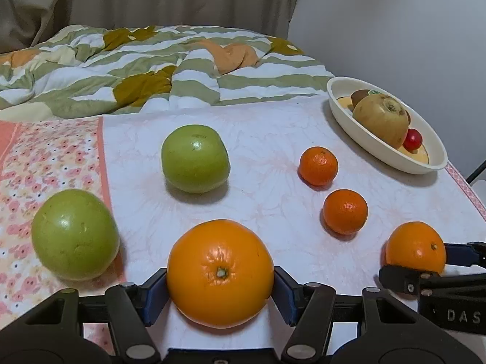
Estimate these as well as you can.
nearer item, the large orange at (x=220, y=271) vs the cloth at (x=100, y=161):
The large orange.
